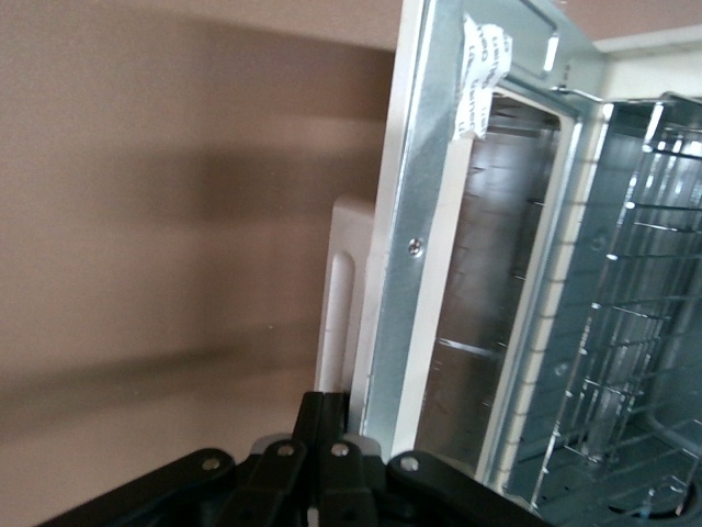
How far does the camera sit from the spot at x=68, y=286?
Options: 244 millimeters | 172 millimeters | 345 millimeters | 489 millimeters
172 millimeters

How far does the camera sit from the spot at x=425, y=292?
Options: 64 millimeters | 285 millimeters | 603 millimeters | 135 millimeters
135 millimeters

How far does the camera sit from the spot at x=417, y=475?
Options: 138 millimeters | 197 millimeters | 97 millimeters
97 millimeters

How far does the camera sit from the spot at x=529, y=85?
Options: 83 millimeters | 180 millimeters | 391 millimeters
180 millimeters

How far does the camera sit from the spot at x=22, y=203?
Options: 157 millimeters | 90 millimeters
157 millimeters

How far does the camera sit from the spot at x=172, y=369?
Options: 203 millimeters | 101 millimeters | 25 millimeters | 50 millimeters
203 millimeters

